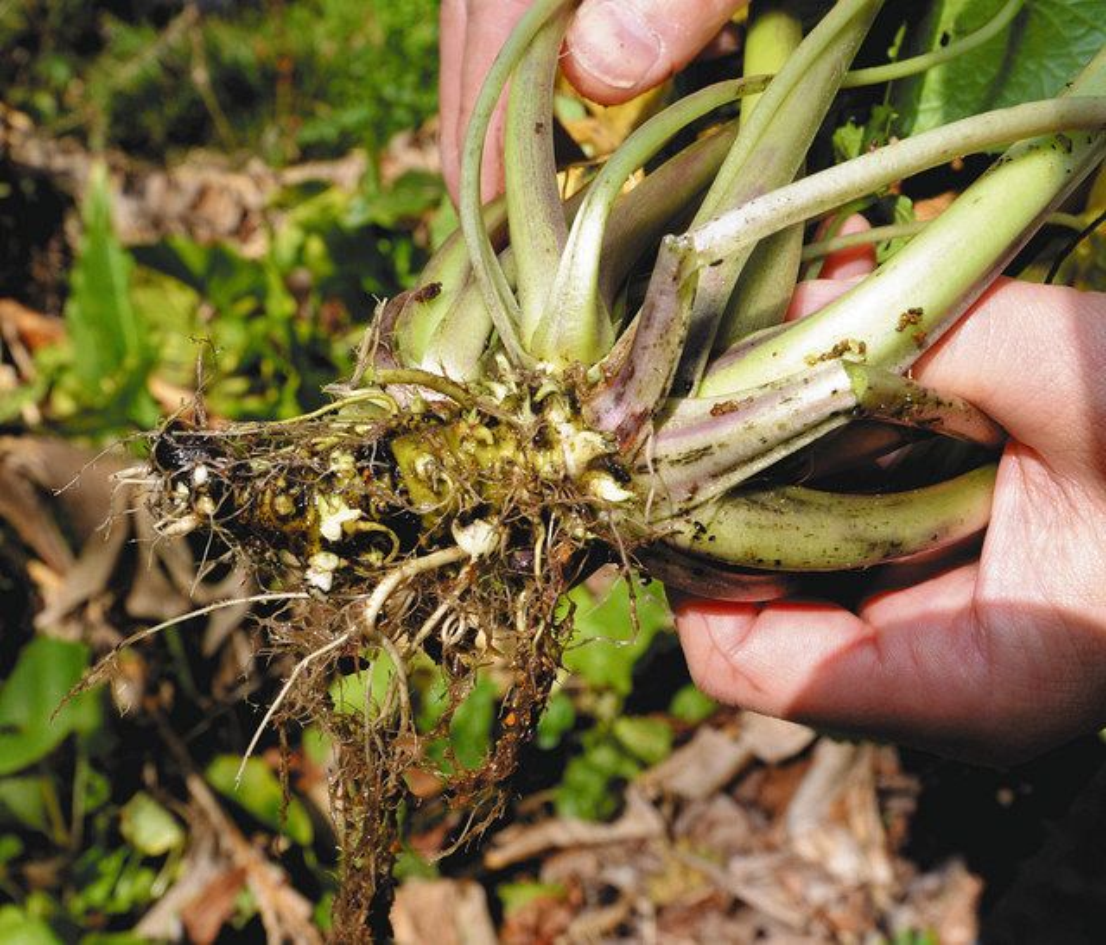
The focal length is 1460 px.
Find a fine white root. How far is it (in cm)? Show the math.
Pixel: (356, 631)
Endpoints: (235, 774), (462, 548)
Size in pixels = √((462 - 235)² + (774 - 548)²) = 320 px
Real size ≈ 7.8 cm
Depth = focal length · real size / size in pixels = 1460 · 7.8 / 320 = 35.6 cm
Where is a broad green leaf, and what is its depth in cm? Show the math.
Pixel: (614, 634)
Endpoints: (584, 679), (654, 583)
Size in pixels = √((654 - 584)² + (679 - 583)²) = 119 px
Real size ≈ 4.3 cm
Depth = focal length · real size / size in pixels = 1460 · 4.3 / 119 = 52.8 cm
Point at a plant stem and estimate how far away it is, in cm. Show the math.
Pixel: (788, 425)
Endpoints: (640, 463), (965, 401)
Size in pixels = √((965 - 640)² + (463 - 401)²) = 331 px
Real size ≈ 7.9 cm
Depth = focal length · real size / size in pixels = 1460 · 7.9 / 331 = 34.8 cm
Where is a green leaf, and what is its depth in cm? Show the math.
Pixel: (108, 317)
Endpoints: (94, 168), (121, 413)
Size in pixels = √((121 - 94)² + (413 - 168)²) = 246 px
Real size ≈ 10.5 cm
Depth = focal length · real size / size in pixels = 1460 · 10.5 / 246 = 62.3 cm
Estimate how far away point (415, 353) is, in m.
0.384
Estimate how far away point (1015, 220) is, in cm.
34.9
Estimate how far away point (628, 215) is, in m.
0.382
